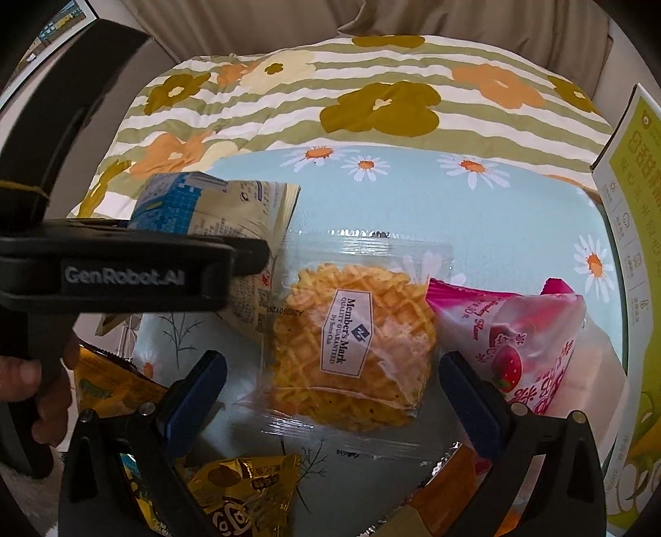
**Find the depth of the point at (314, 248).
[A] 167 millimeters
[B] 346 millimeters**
[A]

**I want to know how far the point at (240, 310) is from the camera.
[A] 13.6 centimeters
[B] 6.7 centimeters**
[A]

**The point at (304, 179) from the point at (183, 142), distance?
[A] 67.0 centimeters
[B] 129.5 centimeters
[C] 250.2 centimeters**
[A]

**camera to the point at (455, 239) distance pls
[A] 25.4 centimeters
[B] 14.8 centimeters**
[B]

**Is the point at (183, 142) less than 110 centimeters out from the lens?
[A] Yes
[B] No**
[A]

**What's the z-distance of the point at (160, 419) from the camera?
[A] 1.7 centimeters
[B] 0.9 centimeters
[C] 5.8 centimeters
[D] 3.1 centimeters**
[C]

